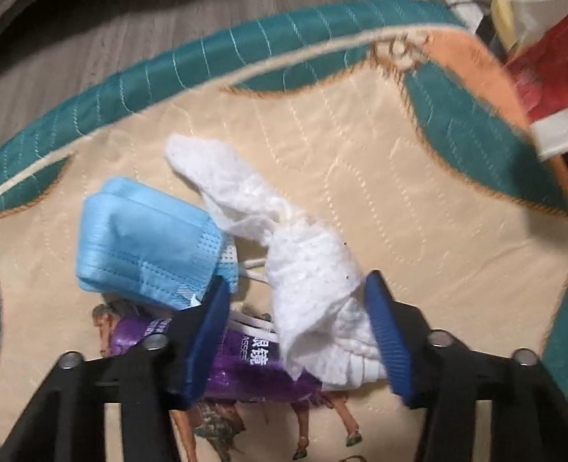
Depth check: which is nearer the camera, the spot at (146, 370) or the spot at (41, 216)?
The spot at (146, 370)

From the camera, how far is the spot at (427, 211) in cm?
14.4 cm

Measure how far the spot at (100, 298) and the spot at (479, 60) are from each other. In cm, please.
28.3 cm

whether the spot at (482, 427) is farther from the viewer than the spot at (479, 60)
Answer yes or no.
No

Which is closest to the camera between the spot at (100, 298) and the spot at (345, 276)?
The spot at (345, 276)

what's the real distance the spot at (345, 276) to the spot at (482, 427)
In cm, please.
12.2 cm

